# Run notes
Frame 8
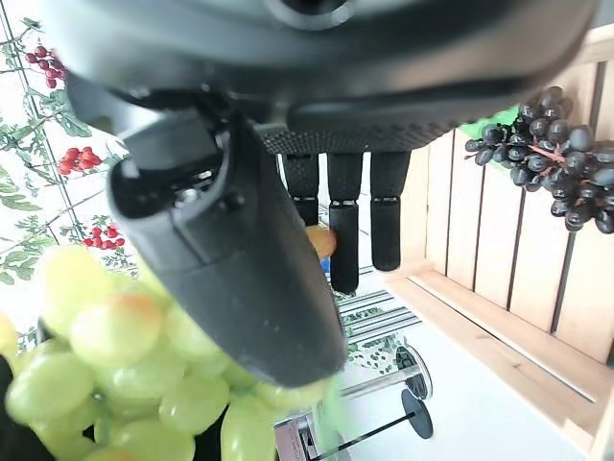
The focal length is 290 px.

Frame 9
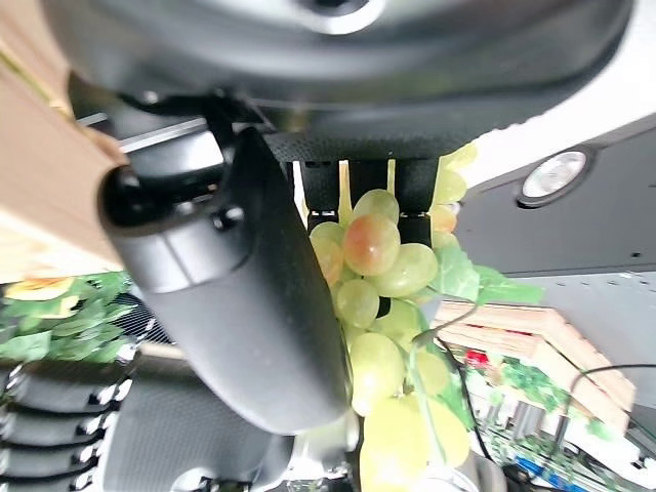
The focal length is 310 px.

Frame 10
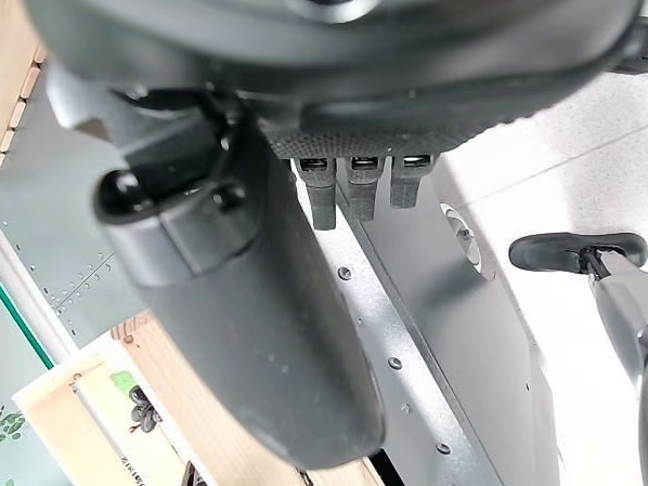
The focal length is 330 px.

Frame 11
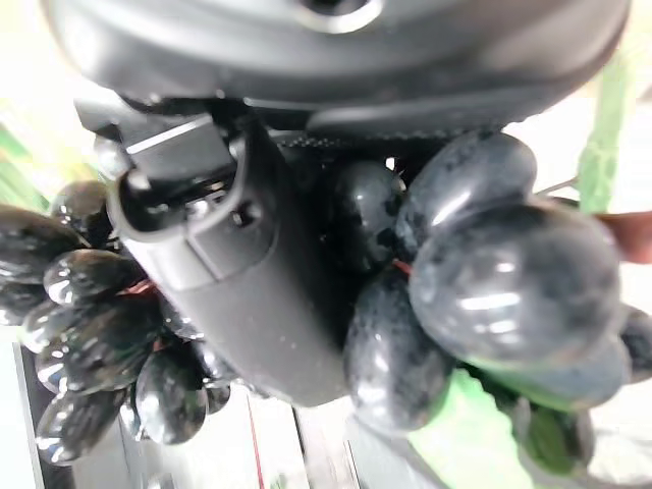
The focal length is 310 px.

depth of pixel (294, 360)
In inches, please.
2.6 inches

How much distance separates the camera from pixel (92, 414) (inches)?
3.3 inches

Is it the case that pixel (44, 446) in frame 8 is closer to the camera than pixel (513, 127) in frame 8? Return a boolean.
true

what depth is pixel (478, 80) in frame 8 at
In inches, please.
1.9 inches

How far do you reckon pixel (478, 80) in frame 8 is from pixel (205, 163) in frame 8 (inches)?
1.9 inches

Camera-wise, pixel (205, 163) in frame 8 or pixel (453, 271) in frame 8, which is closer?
pixel (205, 163) in frame 8

